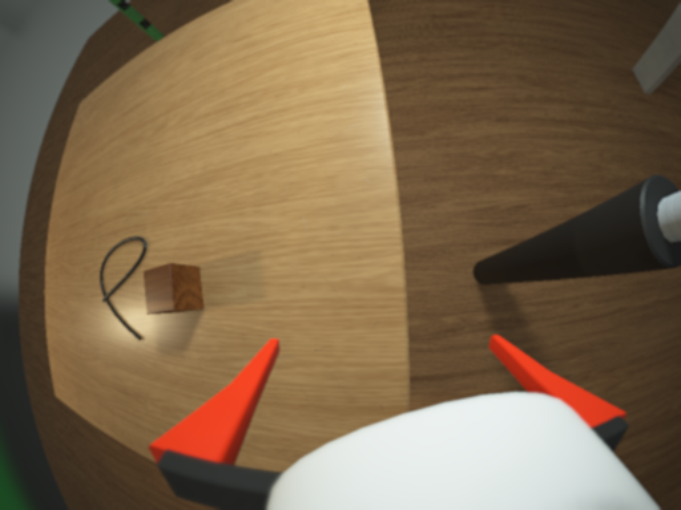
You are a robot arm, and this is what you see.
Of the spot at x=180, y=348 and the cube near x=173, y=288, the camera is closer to the cube near x=173, y=288.
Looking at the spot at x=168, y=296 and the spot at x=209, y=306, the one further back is the spot at x=209, y=306.
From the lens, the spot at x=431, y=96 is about 104 cm away.
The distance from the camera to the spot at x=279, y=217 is 25 cm.
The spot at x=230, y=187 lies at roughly 27 cm from the camera.
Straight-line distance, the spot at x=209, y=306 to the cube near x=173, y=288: 4 cm.
